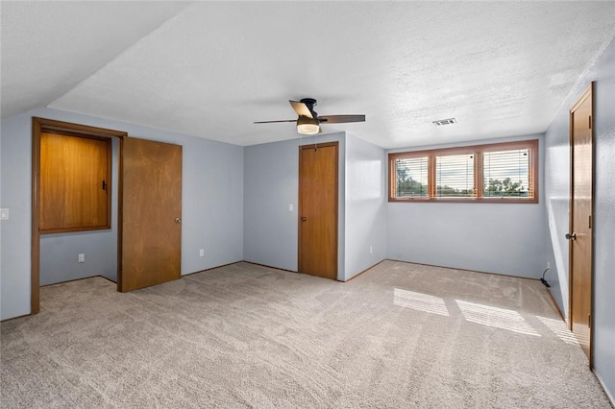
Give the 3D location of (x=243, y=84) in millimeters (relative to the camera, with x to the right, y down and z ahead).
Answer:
(-575, -1076, 2621)

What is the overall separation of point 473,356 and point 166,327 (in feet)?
9.15

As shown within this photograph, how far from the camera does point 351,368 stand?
2219 mm

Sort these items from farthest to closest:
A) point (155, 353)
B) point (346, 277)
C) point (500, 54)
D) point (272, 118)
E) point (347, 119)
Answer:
point (346, 277) → point (272, 118) → point (347, 119) → point (155, 353) → point (500, 54)

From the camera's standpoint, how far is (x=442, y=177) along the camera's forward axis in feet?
17.7

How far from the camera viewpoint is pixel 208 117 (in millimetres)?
3725

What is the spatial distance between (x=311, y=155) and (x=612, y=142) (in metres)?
3.57

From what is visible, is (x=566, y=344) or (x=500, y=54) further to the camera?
(x=566, y=344)

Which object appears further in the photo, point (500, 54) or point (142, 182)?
point (142, 182)

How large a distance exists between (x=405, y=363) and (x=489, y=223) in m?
3.63

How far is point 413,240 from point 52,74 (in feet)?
18.2

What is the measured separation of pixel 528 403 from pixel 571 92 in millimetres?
2703

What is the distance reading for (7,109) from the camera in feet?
8.50

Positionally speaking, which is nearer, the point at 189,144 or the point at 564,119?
the point at 564,119

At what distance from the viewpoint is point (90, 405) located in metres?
1.81

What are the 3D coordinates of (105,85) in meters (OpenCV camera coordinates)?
(-1.85, -1.08, 2.66)

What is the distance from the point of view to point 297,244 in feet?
16.5

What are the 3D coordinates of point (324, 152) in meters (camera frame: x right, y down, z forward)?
(0.27, -0.85, 4.71)

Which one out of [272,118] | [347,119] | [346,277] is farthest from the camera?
[346,277]

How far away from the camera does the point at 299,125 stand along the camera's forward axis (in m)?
3.00

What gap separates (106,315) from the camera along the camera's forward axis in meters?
3.16

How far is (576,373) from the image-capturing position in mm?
2135

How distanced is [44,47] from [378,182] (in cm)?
492
